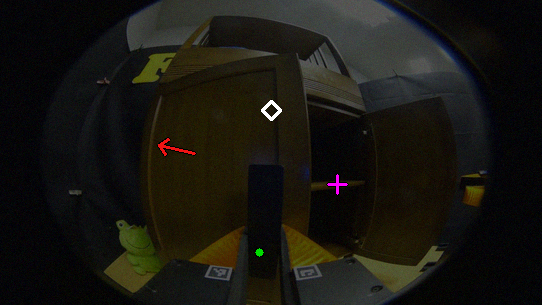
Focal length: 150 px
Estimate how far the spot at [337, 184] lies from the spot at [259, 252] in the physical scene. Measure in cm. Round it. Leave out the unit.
29
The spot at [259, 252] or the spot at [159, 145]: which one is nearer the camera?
spot at [259, 252]
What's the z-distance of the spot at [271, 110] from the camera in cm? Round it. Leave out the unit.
17
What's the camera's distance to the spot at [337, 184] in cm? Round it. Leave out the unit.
33
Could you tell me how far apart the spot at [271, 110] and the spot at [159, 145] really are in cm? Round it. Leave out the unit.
19
